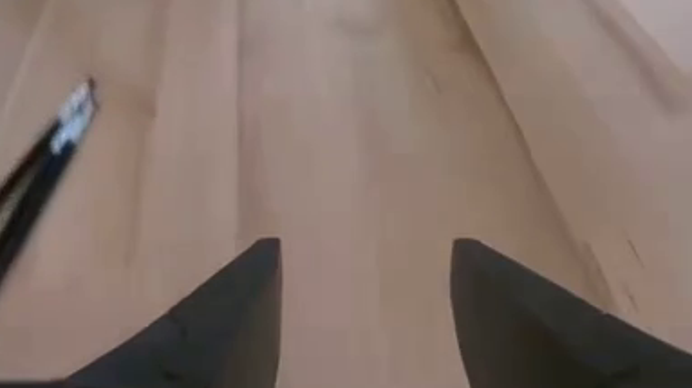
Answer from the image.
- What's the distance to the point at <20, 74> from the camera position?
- 34.9 centimeters
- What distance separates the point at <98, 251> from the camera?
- 25.8 centimeters
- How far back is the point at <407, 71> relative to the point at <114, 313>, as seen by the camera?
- 8.6 centimeters
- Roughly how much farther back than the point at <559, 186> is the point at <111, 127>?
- 4.6 centimeters
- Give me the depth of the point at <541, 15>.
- 34.8 centimeters
